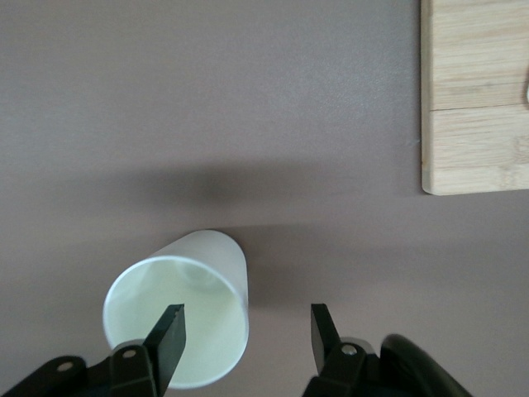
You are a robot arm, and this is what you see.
the white cup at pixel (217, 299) offset from gripper (L/R): Left by 0.024 m
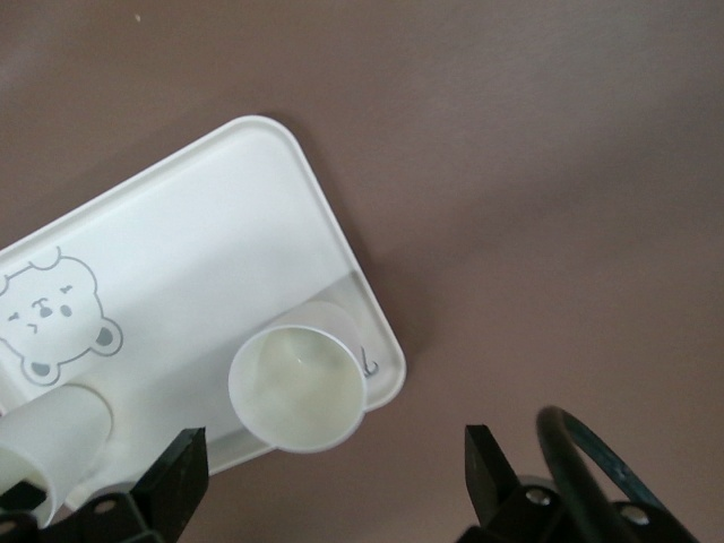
the tray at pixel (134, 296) offset from gripper (L/R): Left by 0.157 m
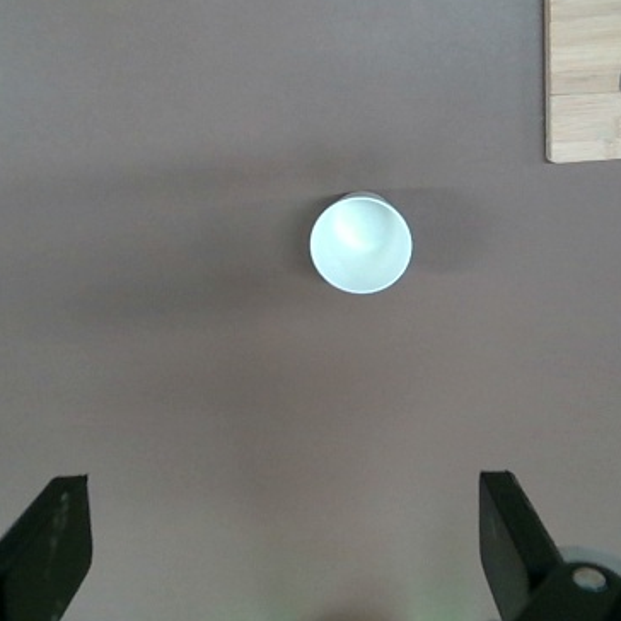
the white cup at pixel (360, 241) offset from gripper (L/R): Right by 0.042 m
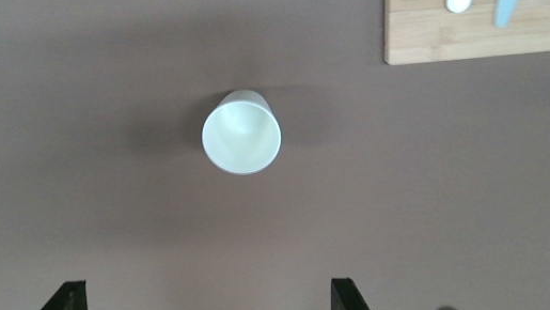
the white cup at pixel (241, 133) offset from gripper (L/R): Right by 0.020 m
